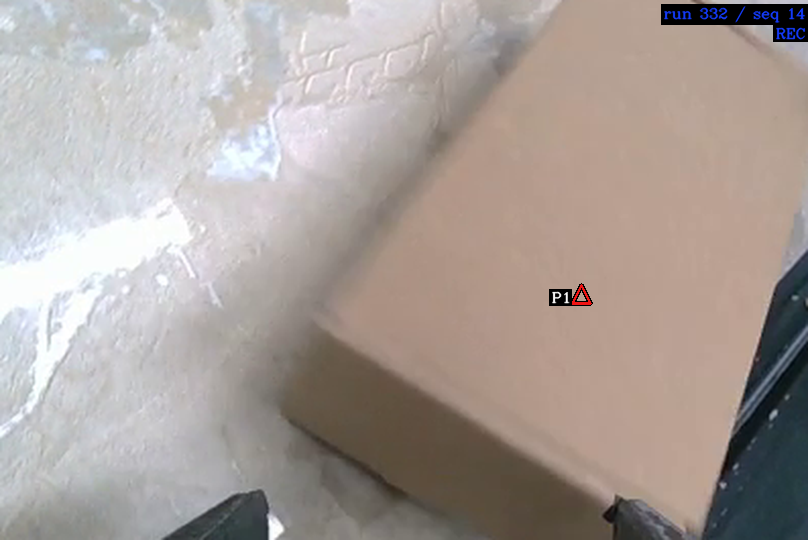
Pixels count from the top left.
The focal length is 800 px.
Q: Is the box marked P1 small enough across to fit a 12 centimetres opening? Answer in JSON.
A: {"value": true}
